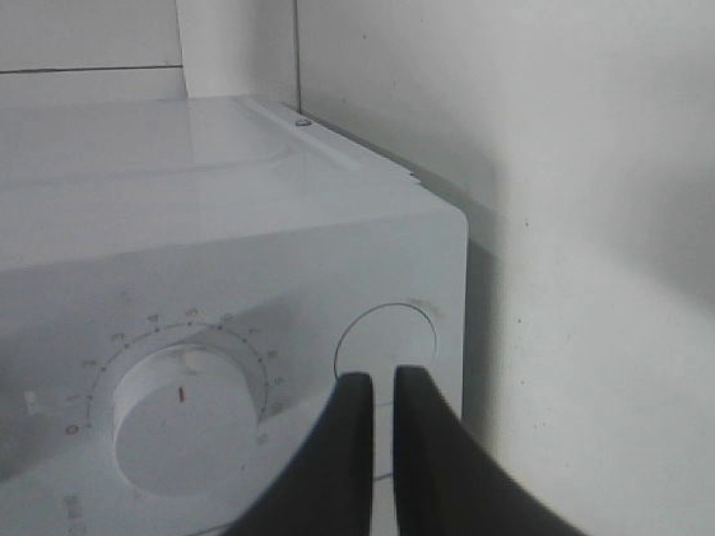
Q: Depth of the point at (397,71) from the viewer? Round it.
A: About 27cm
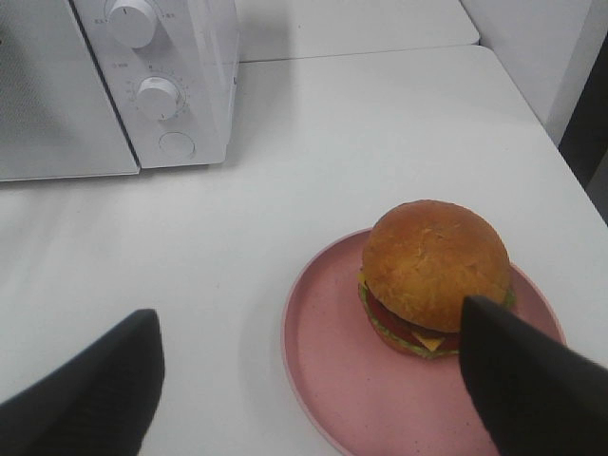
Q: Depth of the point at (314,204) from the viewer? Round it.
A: About 49cm
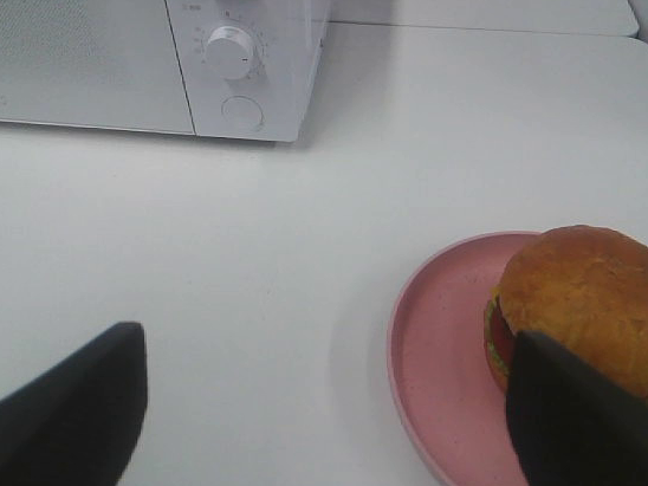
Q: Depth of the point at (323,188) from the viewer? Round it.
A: About 50cm
